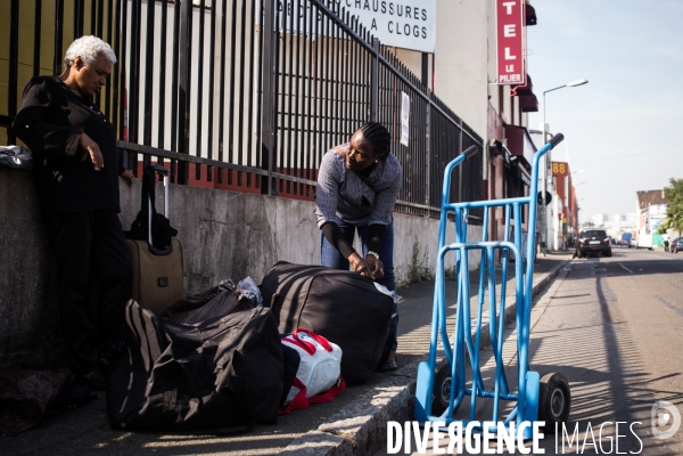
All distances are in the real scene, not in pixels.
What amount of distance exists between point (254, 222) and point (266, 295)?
70.4 inches

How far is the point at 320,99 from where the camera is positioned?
7.48 metres

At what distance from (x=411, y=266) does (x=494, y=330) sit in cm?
744

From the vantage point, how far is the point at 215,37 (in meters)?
5.59

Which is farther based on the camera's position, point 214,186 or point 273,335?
point 214,186

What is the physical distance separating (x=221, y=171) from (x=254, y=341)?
9.53 feet

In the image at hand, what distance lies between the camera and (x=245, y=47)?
19.4ft

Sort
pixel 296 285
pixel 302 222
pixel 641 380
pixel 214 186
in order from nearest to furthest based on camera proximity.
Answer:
pixel 296 285, pixel 641 380, pixel 214 186, pixel 302 222

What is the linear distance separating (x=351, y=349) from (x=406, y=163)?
7.30m

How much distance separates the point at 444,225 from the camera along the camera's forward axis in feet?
12.3

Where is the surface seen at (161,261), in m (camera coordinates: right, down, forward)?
(-1.07, 0.20, 4.09)

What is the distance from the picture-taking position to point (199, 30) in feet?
17.8

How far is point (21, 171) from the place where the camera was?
3.61m

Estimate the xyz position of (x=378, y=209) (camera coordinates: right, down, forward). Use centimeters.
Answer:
(24, -12, 455)

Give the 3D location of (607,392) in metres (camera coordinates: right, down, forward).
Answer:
(1.69, 1.04, 4.38)

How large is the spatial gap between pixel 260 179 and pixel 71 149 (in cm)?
296

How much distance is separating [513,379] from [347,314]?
155 cm

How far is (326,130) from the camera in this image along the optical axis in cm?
764

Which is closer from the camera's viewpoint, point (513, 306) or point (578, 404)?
point (578, 404)

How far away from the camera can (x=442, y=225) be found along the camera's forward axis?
3.78m

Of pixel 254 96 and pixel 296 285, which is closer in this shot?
pixel 296 285

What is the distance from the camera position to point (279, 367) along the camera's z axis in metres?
3.22

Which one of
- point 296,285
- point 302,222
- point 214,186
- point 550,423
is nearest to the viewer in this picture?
point 550,423
